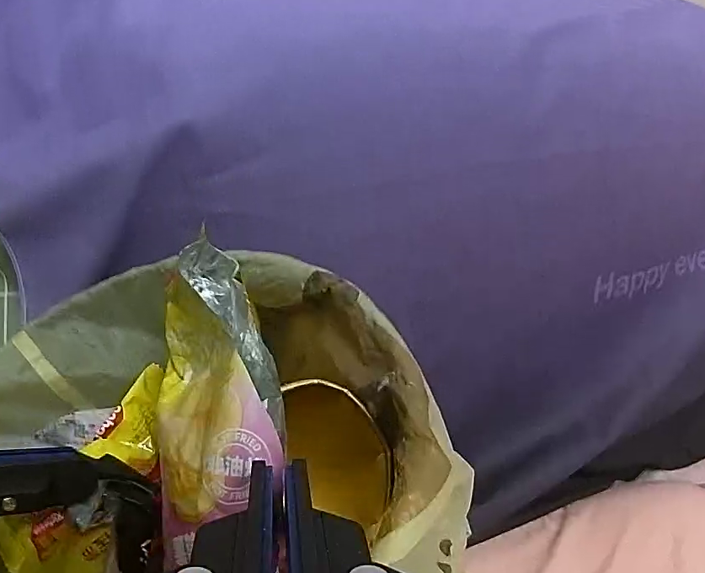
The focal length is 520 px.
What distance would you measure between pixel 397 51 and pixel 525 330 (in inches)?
8.93

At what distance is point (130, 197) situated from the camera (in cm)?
27.9

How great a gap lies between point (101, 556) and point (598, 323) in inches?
16.42

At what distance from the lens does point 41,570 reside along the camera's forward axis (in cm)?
15.1

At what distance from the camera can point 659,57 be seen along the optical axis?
37.9 centimetres

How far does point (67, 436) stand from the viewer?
202mm

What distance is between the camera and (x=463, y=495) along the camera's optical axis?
147 millimetres

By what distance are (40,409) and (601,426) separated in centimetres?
45.2

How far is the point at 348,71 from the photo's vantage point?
0.294 metres

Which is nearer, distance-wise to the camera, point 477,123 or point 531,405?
point 477,123

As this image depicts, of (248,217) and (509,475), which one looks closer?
(248,217)

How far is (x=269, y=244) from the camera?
30.3 centimetres

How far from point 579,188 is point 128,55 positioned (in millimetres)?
325

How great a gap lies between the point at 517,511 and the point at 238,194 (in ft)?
1.184

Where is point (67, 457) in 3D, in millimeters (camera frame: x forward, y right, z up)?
(165, -105, -62)

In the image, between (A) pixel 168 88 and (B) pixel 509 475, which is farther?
(B) pixel 509 475

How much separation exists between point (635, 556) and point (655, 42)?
1.536 feet

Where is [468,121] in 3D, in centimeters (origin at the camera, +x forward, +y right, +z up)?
(32.2, 7.7, 10.7)

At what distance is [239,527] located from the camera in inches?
3.56

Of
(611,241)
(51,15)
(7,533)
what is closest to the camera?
(7,533)

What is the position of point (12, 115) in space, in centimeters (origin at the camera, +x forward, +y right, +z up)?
(28.4, -22.2, 12.4)

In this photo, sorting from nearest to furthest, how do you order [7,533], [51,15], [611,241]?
1. [7,533]
2. [51,15]
3. [611,241]

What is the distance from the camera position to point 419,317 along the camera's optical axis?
35.5cm
